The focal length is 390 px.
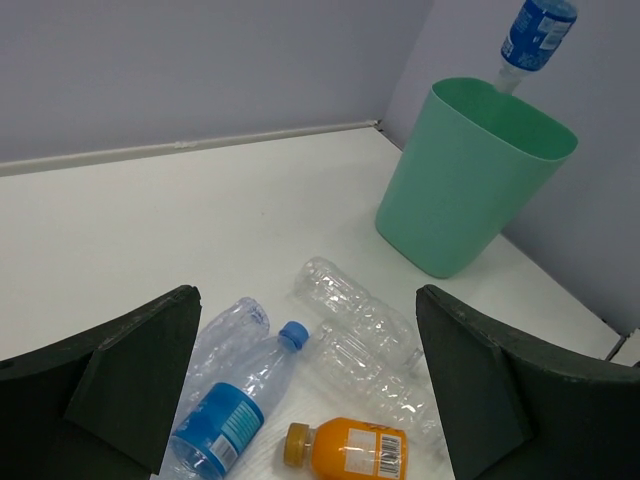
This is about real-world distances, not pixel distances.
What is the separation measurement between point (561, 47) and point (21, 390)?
88.8 centimetres

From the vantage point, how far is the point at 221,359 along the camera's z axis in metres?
0.441

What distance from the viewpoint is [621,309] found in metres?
0.738

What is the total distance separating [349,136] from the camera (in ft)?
3.043

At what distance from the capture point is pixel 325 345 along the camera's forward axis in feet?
1.645

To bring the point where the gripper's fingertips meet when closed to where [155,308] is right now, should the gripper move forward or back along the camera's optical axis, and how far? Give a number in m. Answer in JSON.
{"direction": "back", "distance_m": 0.036}

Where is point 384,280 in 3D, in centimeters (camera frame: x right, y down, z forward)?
(9.7, 5.5, 62.0)

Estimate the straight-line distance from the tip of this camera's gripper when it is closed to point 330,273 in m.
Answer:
0.435

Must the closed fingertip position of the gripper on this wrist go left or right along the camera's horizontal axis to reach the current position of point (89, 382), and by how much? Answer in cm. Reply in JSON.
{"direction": "left", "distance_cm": 4.2}

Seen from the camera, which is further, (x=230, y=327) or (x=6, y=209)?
(x=6, y=209)

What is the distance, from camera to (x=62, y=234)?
507 mm

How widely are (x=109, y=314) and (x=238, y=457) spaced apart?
225 millimetres

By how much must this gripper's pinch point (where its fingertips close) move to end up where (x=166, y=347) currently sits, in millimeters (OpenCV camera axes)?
(-41, 15, -32)

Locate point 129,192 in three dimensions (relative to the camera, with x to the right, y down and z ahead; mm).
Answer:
(-295, -81, 594)

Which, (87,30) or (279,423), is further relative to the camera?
(87,30)

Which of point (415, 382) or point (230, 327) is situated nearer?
point (230, 327)

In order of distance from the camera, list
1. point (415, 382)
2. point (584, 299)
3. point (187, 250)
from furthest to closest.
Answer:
point (584, 299), point (187, 250), point (415, 382)

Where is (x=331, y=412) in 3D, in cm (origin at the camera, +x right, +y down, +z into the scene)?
(1.0, 19.0, 44.4)

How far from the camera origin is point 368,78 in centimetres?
92.5

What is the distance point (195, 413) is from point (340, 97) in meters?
0.766

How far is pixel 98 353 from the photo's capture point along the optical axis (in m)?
0.083

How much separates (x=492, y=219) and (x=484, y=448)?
495 mm

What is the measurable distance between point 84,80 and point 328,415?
57.4 centimetres

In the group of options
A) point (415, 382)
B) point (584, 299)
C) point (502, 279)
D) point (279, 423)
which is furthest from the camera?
point (584, 299)

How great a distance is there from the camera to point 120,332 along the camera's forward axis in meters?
0.094

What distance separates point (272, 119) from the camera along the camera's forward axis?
839 millimetres

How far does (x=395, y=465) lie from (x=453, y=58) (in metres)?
0.830
